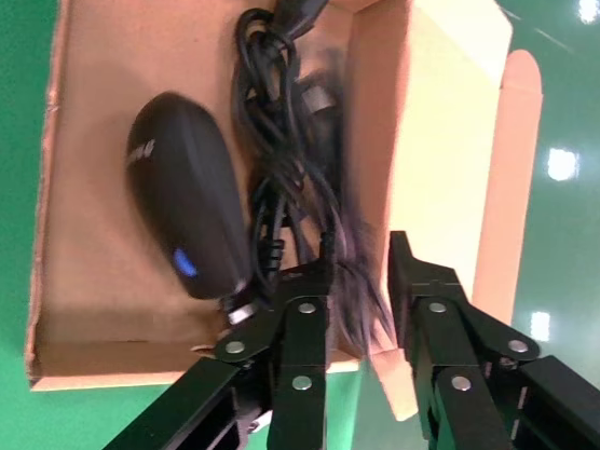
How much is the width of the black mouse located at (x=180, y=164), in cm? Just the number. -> 4.7
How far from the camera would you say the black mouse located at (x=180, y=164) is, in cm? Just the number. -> 21.8
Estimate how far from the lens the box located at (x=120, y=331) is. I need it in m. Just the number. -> 0.254
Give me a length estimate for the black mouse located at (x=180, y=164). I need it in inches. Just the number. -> 4.0
